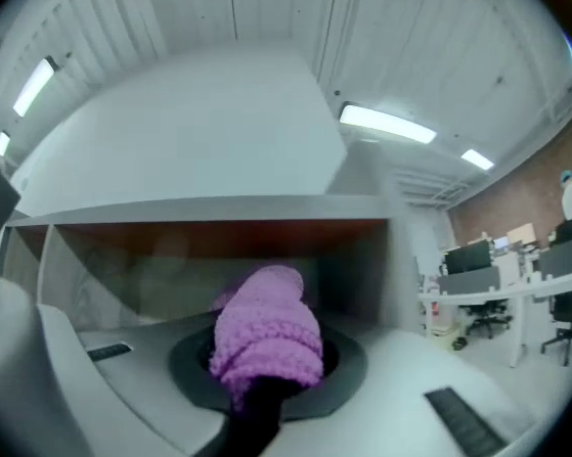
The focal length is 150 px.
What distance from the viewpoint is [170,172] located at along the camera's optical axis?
0.23 m

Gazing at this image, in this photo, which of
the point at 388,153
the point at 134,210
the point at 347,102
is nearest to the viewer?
the point at 134,210

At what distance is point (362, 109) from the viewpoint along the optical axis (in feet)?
3.38

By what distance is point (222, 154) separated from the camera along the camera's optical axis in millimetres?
253

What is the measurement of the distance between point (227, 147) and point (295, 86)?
0.33m

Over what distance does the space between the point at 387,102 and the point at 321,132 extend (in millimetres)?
1929

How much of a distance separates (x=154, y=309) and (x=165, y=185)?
0.667 ft

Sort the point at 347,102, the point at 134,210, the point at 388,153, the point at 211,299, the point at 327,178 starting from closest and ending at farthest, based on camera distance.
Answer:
the point at 134,210 → the point at 211,299 → the point at 327,178 → the point at 347,102 → the point at 388,153

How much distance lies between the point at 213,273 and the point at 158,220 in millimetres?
139

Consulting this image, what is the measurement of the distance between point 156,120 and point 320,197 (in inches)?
20.12

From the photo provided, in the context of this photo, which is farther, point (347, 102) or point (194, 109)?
point (347, 102)

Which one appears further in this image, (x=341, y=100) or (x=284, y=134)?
(x=341, y=100)

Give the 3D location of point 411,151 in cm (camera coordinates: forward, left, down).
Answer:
(202.1, -211.1, -124.5)

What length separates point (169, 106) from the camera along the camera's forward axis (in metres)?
0.30

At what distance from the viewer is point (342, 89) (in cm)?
119.2

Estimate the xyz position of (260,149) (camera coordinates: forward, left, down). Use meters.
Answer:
(0.263, 0.046, -0.146)

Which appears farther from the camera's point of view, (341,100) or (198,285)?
(341,100)

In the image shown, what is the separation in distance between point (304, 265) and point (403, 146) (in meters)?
2.86

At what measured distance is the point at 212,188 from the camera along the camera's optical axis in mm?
228

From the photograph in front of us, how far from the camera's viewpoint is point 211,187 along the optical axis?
0.23m

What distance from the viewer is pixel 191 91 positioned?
1.099 ft

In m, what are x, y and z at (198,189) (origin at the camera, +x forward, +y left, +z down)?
(0.225, 0.144, -0.064)

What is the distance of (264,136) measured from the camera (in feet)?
0.91
